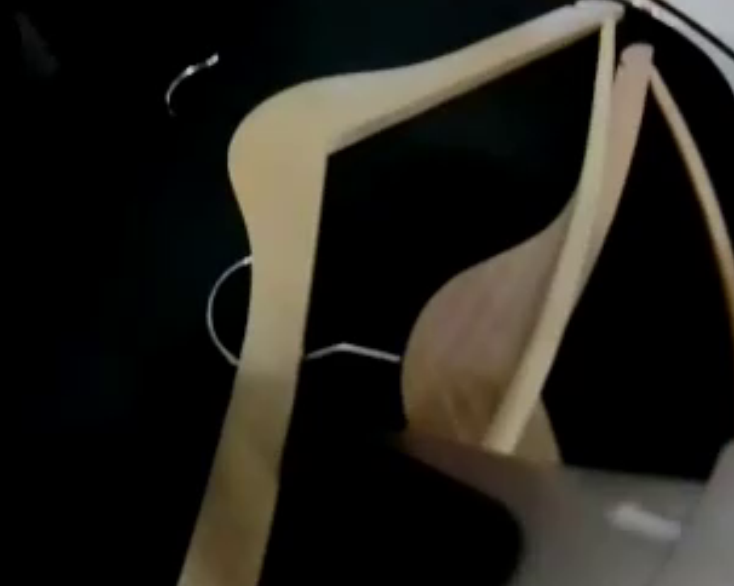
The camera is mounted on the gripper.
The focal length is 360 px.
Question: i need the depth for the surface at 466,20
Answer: ~210 mm

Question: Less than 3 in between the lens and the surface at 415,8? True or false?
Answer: False

